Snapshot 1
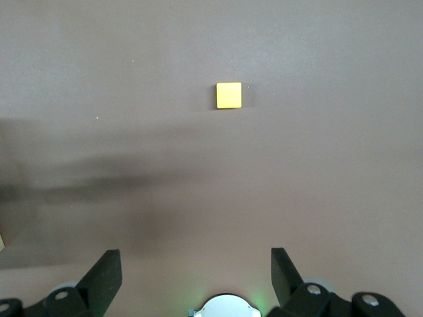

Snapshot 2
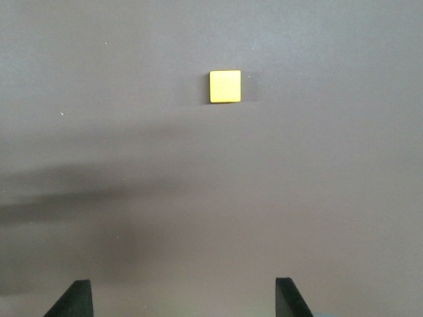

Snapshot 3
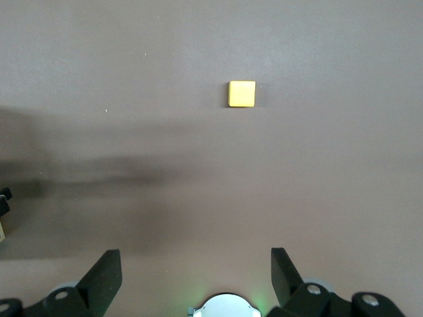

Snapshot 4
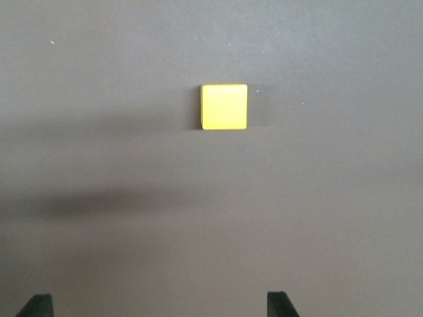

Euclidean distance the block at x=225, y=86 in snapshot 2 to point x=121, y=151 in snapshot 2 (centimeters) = 22.7
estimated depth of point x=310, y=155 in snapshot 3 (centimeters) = 59.0
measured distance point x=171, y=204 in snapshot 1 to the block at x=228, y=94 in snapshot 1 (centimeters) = 29.8
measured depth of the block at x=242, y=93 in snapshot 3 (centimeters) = 51.6
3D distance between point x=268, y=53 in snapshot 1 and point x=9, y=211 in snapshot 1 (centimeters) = 72.9
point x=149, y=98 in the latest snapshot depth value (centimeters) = 44.5
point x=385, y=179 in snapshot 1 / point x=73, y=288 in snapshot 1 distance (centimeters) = 68.8
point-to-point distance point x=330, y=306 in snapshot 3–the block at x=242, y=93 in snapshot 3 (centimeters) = 45.9
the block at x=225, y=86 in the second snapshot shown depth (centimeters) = 51.9
